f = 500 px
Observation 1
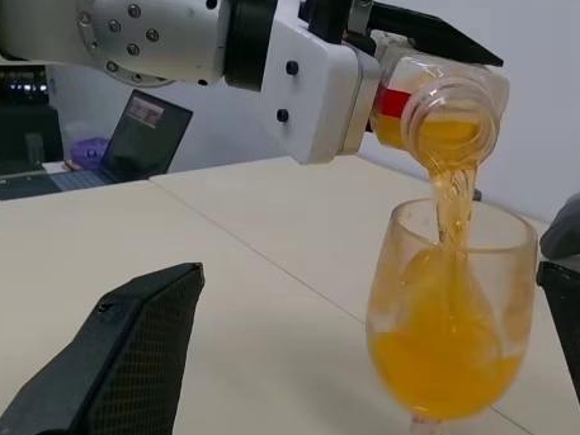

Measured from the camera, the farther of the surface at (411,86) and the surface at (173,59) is the surface at (173,59).
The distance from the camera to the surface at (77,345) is 6.9 cm.
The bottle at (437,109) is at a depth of 19.0 cm.
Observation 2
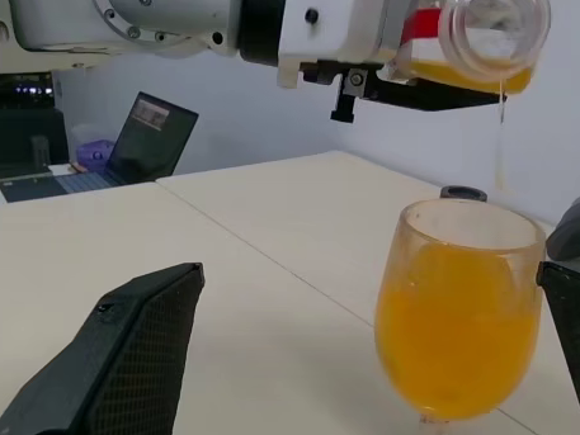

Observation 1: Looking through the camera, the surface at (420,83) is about 19.5 cm away.
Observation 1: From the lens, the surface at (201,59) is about 23.0 cm away.
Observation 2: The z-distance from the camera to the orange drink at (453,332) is 18.1 cm.
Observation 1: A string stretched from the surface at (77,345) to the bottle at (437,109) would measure 16.0 cm.
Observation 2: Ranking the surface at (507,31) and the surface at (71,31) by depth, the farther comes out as the surface at (71,31).
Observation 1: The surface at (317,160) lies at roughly 19.3 cm from the camera.
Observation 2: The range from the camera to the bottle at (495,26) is 18.0 cm.
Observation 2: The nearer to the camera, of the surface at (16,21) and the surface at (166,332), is the surface at (166,332).
